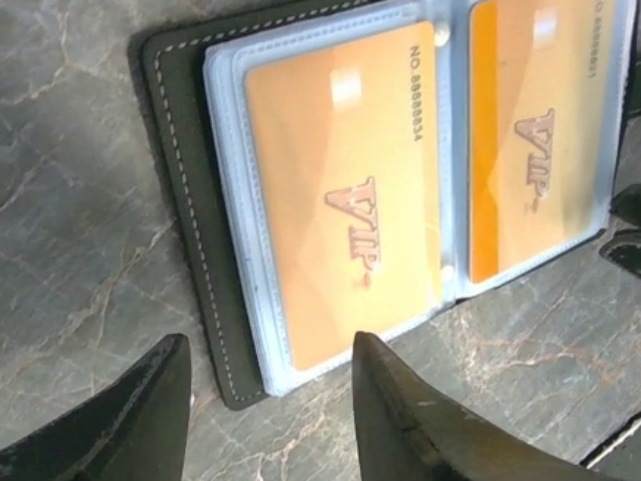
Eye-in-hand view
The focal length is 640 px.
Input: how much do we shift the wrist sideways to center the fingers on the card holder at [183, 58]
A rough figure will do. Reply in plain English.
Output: 2 cm to the left, roughly.
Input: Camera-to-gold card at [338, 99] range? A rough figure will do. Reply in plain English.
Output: 15 cm or so.
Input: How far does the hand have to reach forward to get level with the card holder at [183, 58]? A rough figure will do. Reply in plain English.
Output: Around 4 cm to go.
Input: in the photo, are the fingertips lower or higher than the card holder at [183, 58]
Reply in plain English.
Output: The fingertips are lower in the photo.
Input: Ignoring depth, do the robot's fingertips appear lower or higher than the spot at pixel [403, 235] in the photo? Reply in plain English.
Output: The robot's fingertips are lower in the photo.
